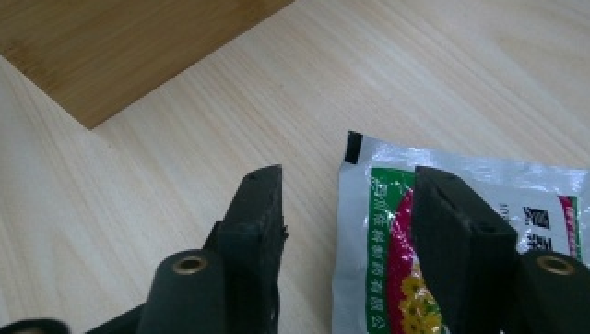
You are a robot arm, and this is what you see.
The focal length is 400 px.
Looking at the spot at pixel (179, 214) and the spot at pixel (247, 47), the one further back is the spot at pixel (247, 47).
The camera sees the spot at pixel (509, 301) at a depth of 0.066 m.
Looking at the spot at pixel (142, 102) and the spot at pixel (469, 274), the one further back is the spot at pixel (142, 102).
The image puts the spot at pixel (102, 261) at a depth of 0.136 m.
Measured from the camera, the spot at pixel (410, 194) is 0.123 m away.
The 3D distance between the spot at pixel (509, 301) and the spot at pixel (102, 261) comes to 0.123 m.
